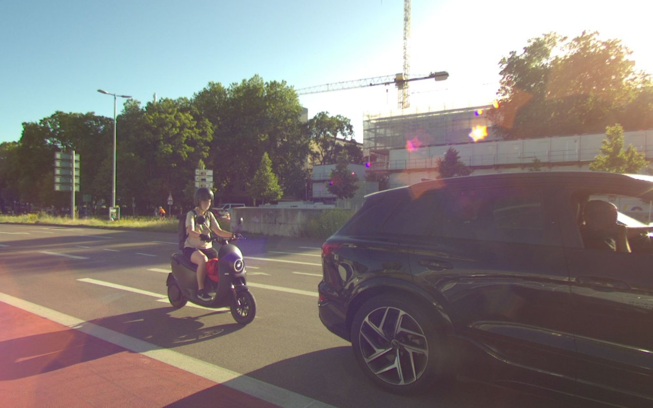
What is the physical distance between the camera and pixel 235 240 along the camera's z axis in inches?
216

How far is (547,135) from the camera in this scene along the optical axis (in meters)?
52.9

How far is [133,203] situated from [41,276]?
61006 mm

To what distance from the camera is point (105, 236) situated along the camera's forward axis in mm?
20230

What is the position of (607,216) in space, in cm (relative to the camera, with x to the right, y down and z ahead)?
(204, 9, 342)

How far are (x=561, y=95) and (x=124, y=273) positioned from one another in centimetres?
5313

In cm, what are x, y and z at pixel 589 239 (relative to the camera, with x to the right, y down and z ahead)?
(158, 21, 282)

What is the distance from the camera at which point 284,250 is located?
13.5 m

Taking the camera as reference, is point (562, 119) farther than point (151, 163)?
No

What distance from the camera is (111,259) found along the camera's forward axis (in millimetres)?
11352

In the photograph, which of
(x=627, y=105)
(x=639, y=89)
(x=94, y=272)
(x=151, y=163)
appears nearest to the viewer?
(x=94, y=272)

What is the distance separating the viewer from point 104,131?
7285cm

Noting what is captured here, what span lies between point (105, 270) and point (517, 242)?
9160 millimetres

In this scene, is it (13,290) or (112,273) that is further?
(112,273)

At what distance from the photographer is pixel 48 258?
463 inches

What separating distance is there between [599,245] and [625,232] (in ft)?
2.96

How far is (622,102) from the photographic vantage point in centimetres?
5052

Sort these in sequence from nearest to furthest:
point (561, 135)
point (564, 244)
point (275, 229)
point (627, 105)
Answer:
point (564, 244), point (275, 229), point (561, 135), point (627, 105)

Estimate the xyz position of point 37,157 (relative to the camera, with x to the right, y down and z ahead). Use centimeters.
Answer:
(-5186, -804, 7401)

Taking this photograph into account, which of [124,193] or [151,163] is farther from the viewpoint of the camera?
[151,163]

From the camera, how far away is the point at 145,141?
58.4 m

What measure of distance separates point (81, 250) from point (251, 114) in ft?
218

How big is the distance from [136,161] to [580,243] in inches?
2375
